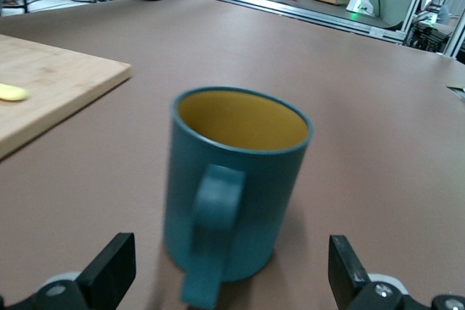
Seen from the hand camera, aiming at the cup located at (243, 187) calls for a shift up.
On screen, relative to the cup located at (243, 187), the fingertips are lower.
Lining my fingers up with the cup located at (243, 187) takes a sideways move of 0.5 centimetres right.
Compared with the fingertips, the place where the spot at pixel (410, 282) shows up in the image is lower.
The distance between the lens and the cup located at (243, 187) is 15.1 centimetres.
